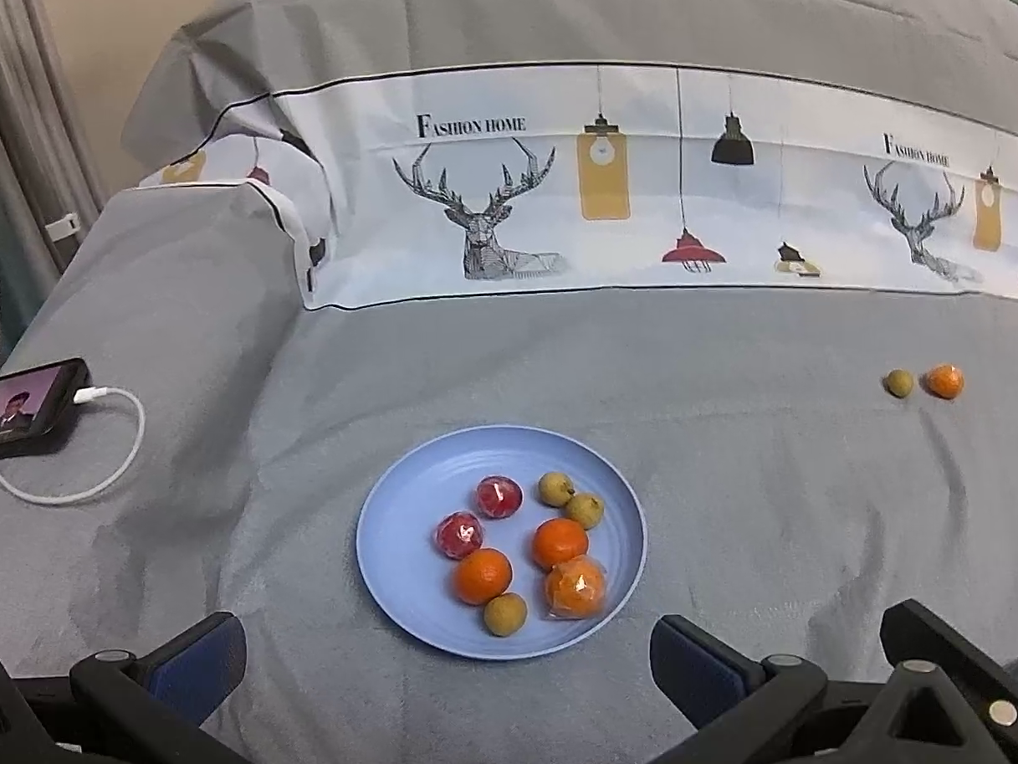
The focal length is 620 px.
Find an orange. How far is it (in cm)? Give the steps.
Pixel: (481, 576)
Endpoints: (455, 591), (509, 560)
Apparent span = √((509 - 455)² + (591 - 560)²) = 62 px
Actual span ≈ 4.0 cm
Distance = focal length · actual span / apparent span = 620 · 4.0 / 62 = 40.0 cm
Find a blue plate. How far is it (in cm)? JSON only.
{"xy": [435, 479], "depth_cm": 47.5}
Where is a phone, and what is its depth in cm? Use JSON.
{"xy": [12, 414], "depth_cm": 32.0}
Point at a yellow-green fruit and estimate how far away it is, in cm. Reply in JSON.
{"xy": [504, 614], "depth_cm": 38.0}
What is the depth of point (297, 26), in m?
0.585
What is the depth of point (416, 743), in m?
0.350
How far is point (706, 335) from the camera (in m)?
0.583
